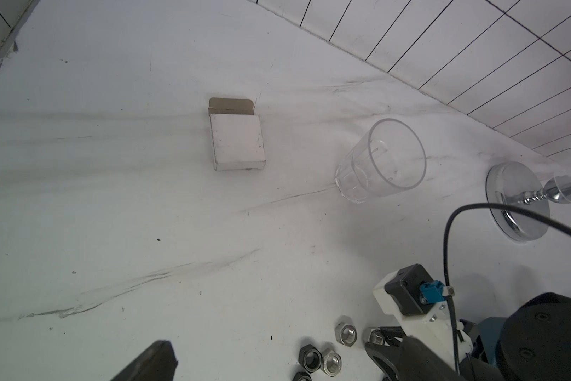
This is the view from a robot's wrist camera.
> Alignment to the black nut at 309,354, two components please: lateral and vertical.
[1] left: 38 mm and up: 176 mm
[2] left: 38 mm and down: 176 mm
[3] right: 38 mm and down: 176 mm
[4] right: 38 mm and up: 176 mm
[3]
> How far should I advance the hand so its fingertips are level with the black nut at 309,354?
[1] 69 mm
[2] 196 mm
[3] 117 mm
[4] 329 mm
[3]
